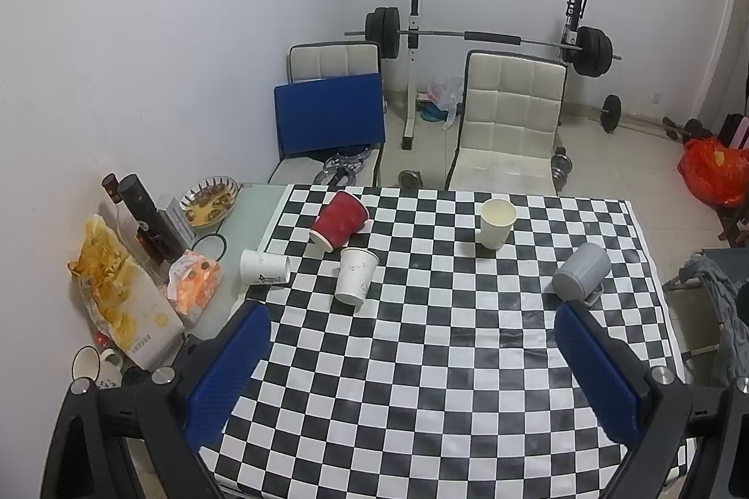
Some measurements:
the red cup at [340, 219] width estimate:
83mm
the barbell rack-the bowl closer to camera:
the bowl
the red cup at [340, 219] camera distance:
688mm
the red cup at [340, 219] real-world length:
124mm
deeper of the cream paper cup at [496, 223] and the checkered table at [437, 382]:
the cream paper cup
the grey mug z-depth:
569mm
